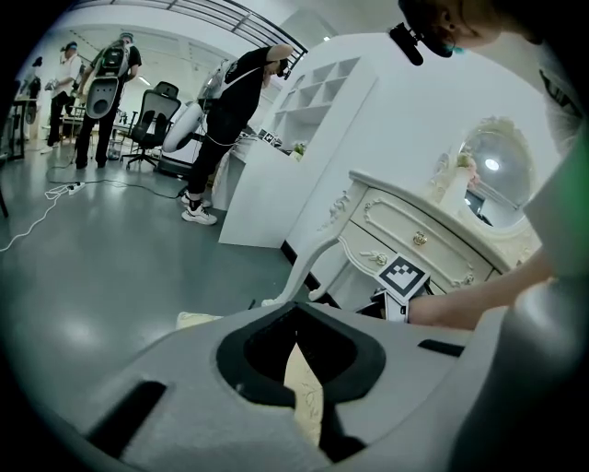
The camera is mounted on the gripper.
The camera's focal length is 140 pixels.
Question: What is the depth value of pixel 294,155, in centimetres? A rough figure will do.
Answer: 101 centimetres.

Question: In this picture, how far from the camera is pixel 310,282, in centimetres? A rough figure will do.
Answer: 101 centimetres.

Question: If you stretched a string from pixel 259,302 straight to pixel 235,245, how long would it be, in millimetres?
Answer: 509 millimetres.

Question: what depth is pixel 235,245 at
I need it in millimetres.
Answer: 1025 millimetres.

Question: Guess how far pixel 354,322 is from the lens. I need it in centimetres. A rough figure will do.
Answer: 7 centimetres.

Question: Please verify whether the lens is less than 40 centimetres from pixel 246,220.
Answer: Nope.

